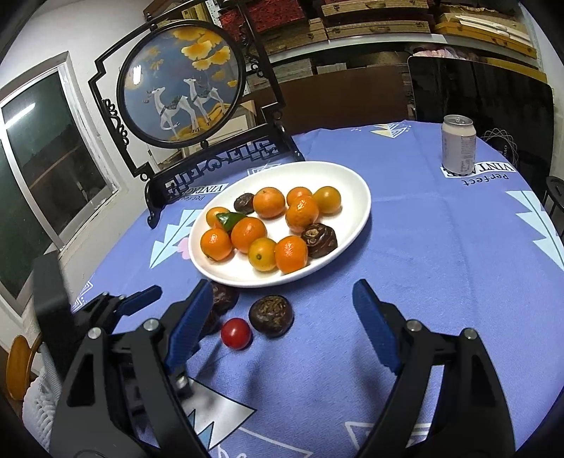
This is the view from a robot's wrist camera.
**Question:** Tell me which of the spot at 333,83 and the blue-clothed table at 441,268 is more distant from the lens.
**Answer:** The spot at 333,83

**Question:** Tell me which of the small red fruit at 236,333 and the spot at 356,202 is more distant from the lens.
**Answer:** The spot at 356,202

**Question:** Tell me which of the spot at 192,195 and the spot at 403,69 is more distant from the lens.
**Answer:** The spot at 403,69

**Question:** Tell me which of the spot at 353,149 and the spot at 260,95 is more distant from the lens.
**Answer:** The spot at 260,95

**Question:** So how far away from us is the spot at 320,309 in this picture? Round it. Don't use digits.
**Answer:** Nineteen centimetres

